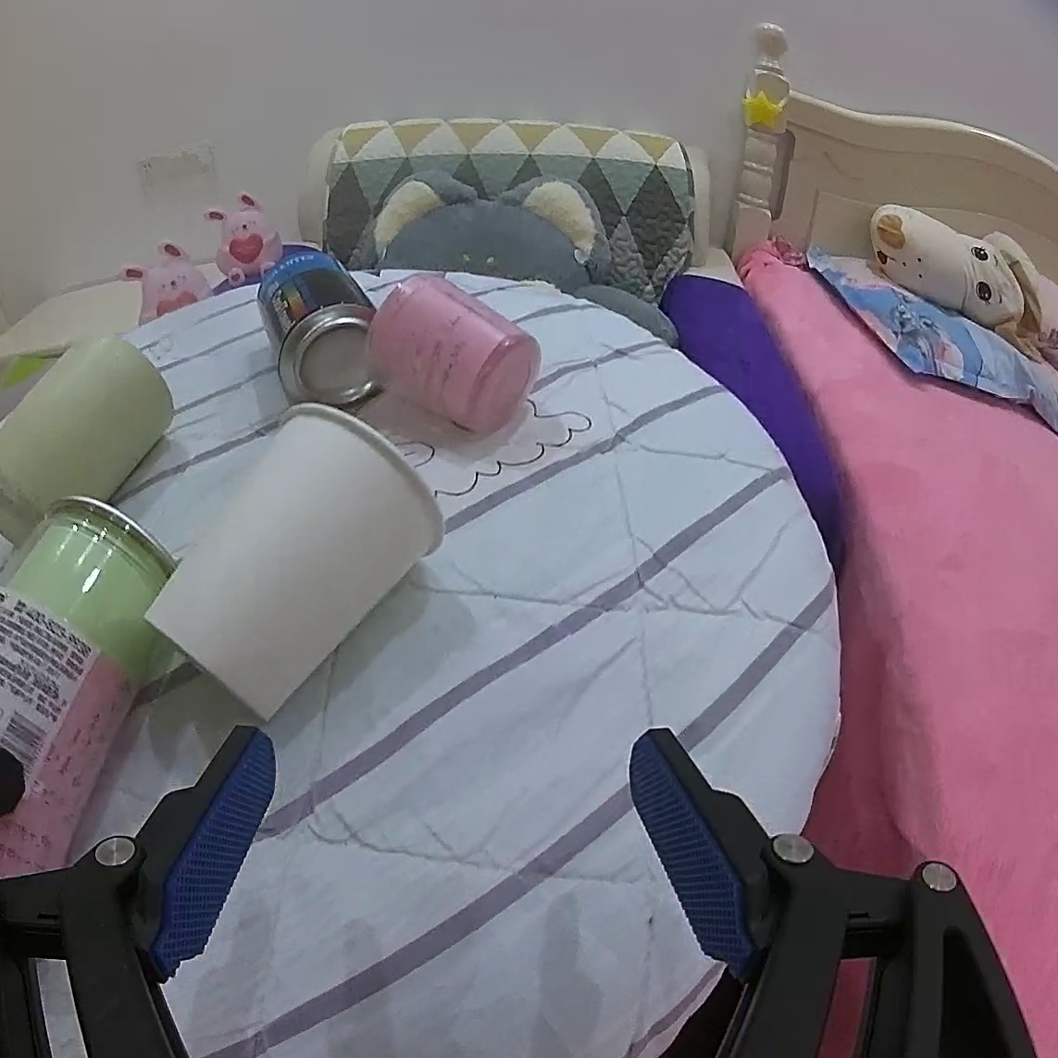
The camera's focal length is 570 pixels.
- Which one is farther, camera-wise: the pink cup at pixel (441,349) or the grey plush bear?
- the grey plush bear
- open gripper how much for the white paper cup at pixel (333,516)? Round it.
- 6 cm
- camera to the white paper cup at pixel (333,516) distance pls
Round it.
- 16 cm
